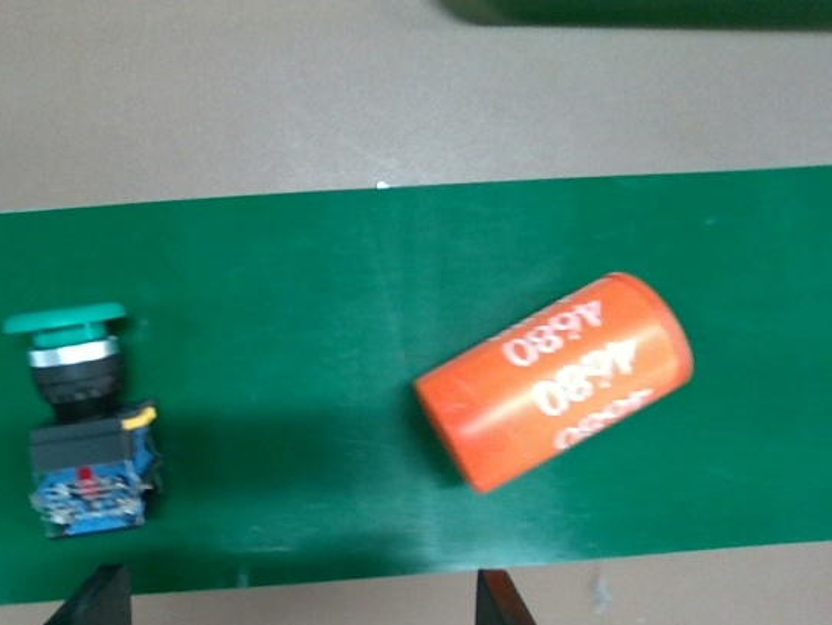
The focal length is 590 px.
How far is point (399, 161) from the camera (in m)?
0.284
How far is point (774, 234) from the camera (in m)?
0.224
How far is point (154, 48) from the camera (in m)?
0.274
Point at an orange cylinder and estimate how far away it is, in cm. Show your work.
Position in the image: (554, 379)
Endpoints: (443, 440), (674, 314)
Span in the image = sqrt((674 - 443)^2 + (440 - 314)^2) = 263 px
True span ≈ 9.1 cm
Distance = focal length * true span / span in the image = 590 * 9.1 / 263 = 20.4 cm
